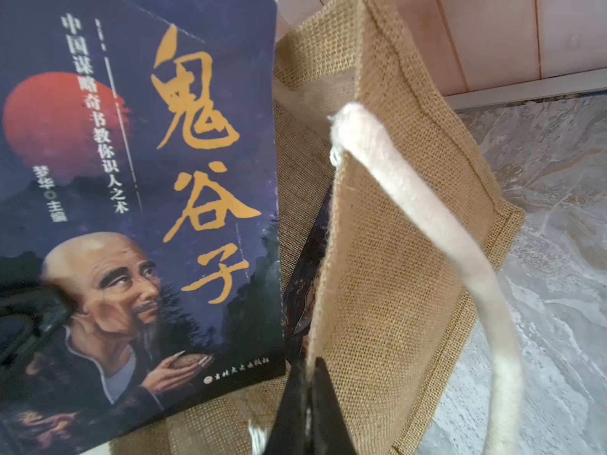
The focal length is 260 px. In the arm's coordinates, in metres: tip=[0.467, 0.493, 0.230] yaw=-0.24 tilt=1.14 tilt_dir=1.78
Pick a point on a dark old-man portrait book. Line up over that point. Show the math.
Dark old-man portrait book: pixel (115, 200)
Going straight down, the gripper lands at: (476, 377)
Offset right in the picture ≈ -0.036 m
Offset up in the picture ≈ 0.054 m
Picture right, in the arm's axes = (cos(yaw), sin(yaw)) = (cos(-0.24), sin(-0.24)) = (0.971, -0.238)
Picture up, in the arm's axes = (-sin(yaw), cos(yaw)) = (0.238, 0.971)
Move = offset right × picture right + offset up × picture up = -0.036 × (0.971, -0.238) + 0.054 × (0.238, 0.971) = (-0.022, 0.061) m
Target = tip + move = (0.467, 0.493) + (-0.022, 0.061) = (0.445, 0.554) m
Distance to move = √((-0.022)² + 0.061²) = 0.065 m
Lined up to begin with (within 0.02 m)? 0.065 ≥ 0.02, so no
